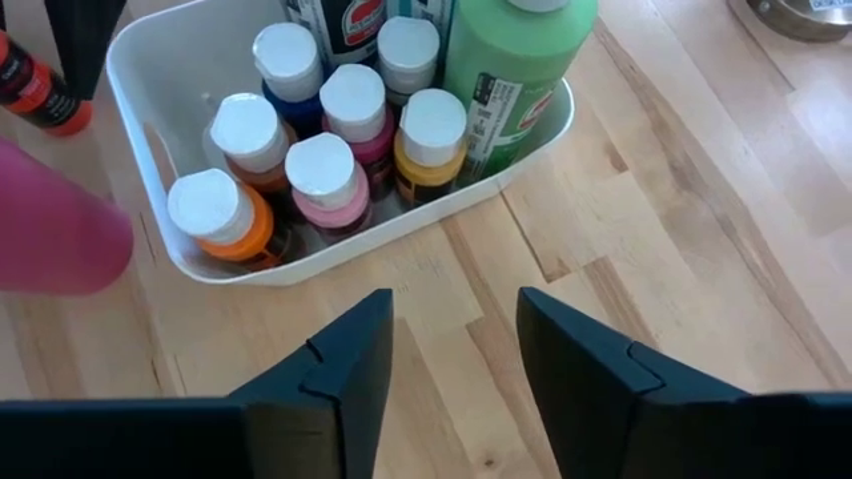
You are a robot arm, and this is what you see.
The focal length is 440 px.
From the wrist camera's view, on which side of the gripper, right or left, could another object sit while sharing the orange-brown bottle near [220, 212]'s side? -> left
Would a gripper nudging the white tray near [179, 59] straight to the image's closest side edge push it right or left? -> left
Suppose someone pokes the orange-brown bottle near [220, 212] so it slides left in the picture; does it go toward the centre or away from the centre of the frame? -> away from the centre
